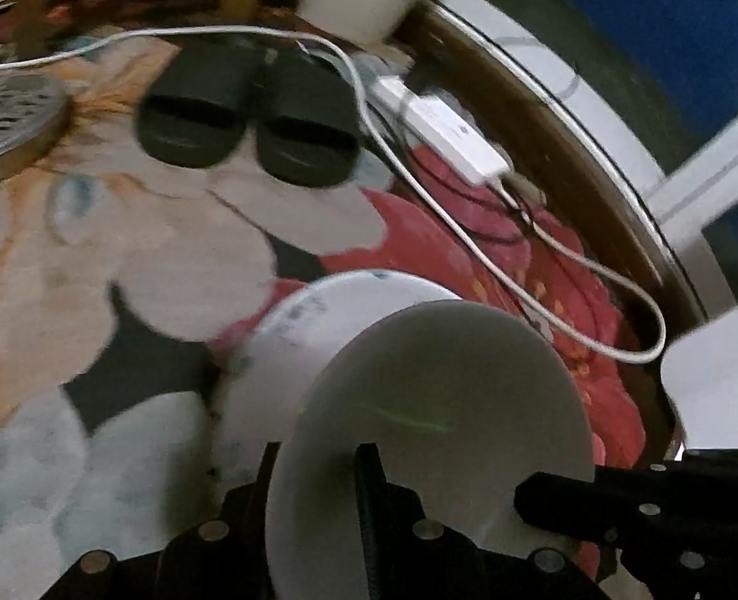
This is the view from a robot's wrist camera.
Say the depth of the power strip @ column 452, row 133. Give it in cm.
~43.8 centimetres
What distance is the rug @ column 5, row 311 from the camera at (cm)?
~16.7 centimetres
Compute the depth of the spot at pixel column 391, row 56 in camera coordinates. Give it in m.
~0.567 metres
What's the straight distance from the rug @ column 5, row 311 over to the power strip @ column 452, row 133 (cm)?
~46.3 centimetres
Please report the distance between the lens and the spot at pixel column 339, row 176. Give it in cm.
~32.9 centimetres
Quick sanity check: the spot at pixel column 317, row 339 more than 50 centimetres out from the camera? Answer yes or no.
no
